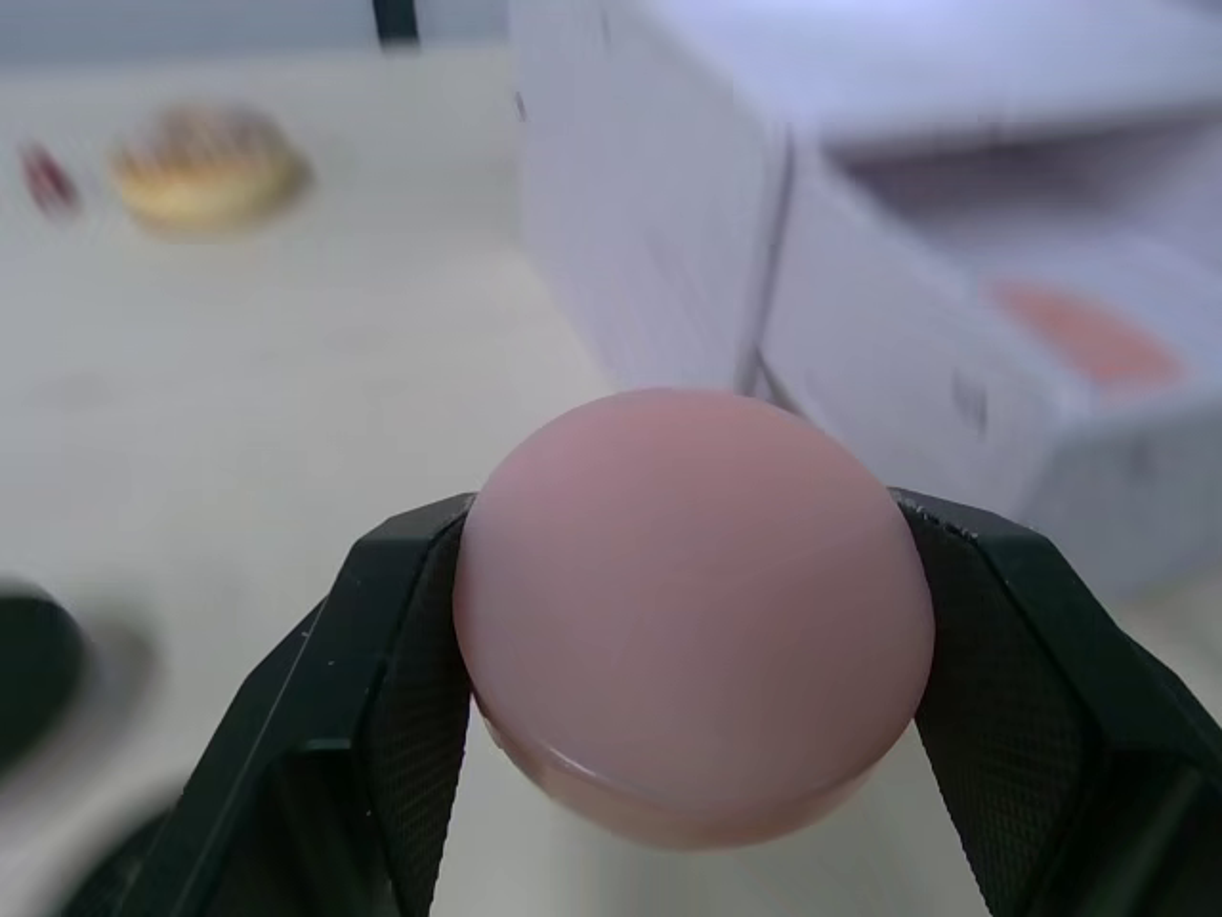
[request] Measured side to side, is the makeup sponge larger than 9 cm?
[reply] No
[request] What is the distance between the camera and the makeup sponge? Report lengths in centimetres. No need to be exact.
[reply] 8 cm
